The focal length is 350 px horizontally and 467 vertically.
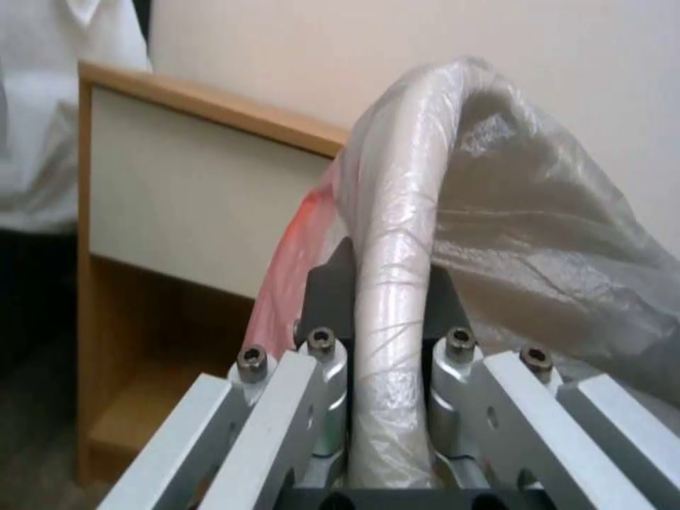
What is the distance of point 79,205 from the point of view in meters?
0.398

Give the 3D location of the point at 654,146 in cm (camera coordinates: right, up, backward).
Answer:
(64.0, 16.8, -70.5)

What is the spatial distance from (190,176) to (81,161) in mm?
123

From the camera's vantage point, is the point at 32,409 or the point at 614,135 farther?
the point at 614,135

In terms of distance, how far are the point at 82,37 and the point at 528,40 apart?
74.1 cm

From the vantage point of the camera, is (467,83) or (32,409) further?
(32,409)

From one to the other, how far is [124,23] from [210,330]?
45.1cm

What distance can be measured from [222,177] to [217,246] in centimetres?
6.2

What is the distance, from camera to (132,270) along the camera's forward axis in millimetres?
516

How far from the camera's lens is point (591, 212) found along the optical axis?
0.486ft

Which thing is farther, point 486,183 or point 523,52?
point 523,52

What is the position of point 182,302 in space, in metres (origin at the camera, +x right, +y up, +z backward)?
(-0.343, -0.075, -0.751)

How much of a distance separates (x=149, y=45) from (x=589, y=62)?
0.855 metres

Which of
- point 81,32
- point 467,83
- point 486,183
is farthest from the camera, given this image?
point 81,32

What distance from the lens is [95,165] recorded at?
1.271ft

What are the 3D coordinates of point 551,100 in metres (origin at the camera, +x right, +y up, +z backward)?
(0.419, 0.233, -0.686)

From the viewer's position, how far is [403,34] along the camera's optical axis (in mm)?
662

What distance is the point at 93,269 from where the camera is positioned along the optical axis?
1.386ft

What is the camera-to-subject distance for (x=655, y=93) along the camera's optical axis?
681 millimetres

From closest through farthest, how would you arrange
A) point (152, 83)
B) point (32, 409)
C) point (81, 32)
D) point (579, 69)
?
point (152, 83) < point (81, 32) < point (32, 409) < point (579, 69)

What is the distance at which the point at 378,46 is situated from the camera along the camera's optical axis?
2.189ft

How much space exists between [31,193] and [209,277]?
0.208 m

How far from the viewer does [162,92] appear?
0.360m
